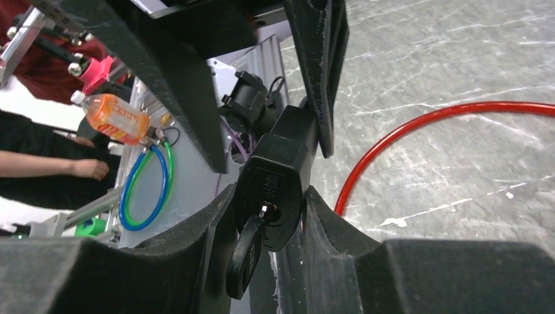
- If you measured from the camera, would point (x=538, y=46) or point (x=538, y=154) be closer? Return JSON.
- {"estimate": "point (x=538, y=154)"}
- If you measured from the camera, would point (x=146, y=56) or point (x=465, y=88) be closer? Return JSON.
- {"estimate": "point (x=146, y=56)"}
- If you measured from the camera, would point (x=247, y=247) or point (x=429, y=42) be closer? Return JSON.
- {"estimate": "point (x=247, y=247)"}
